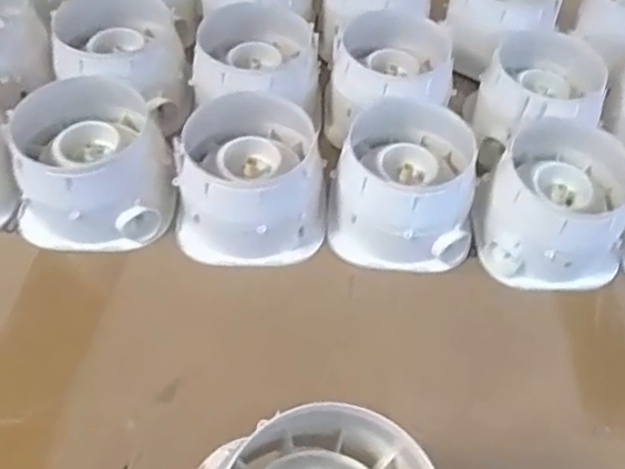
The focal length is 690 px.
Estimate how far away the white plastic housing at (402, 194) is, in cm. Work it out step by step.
Endpoints: (402, 98), (402, 271)
Physical size ≈ 16.3 cm
Size in pixels = 271 − 98 = 173 px
Depth = focal length × physical size / size in pixels = 690 × 16.3 / 173 = 65.0 cm
